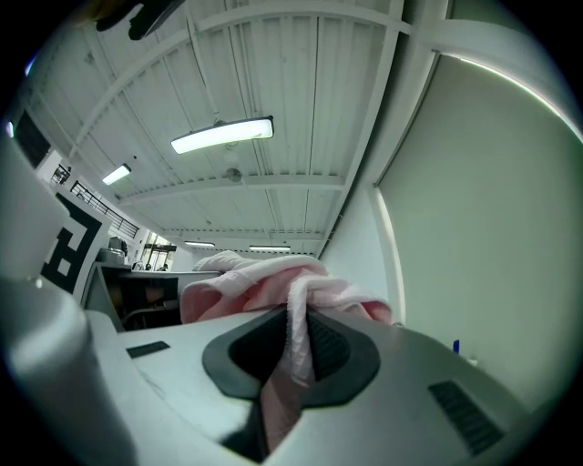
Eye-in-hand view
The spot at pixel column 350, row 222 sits 221cm from the camera.
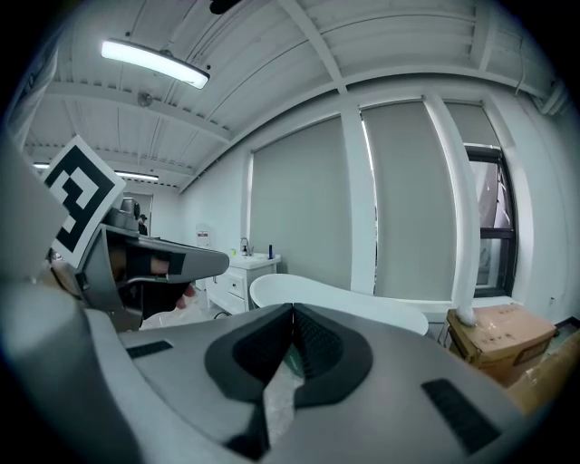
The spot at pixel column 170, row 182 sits 375cm from the camera.
